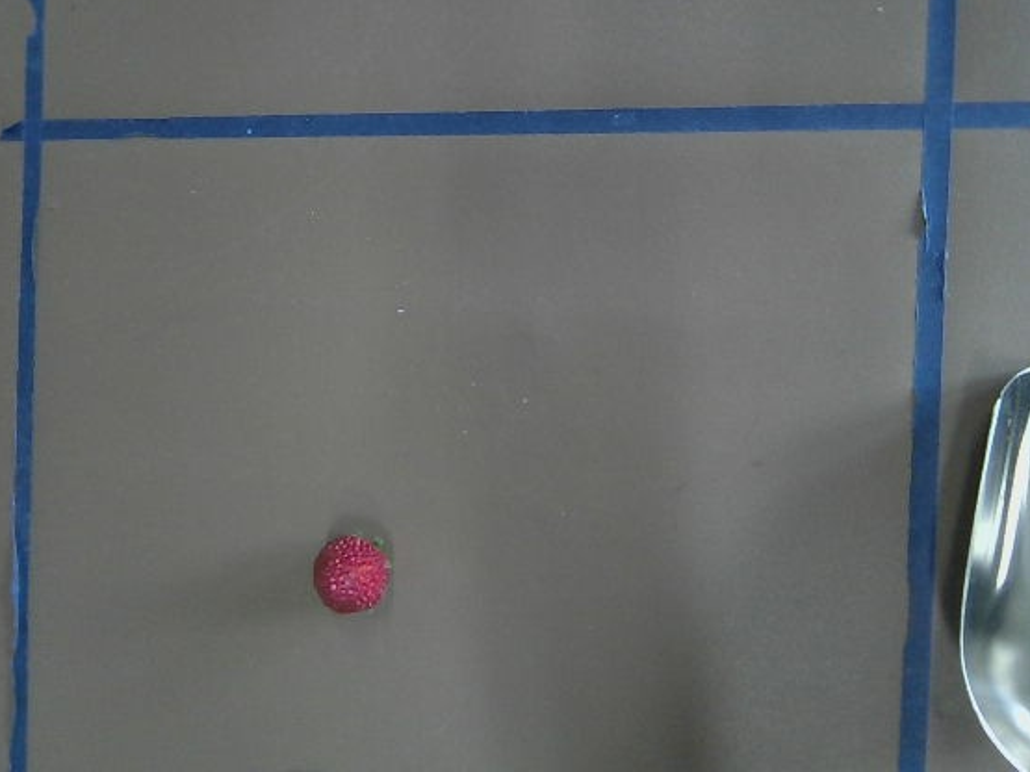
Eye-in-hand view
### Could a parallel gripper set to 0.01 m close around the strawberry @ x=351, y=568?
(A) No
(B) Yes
A

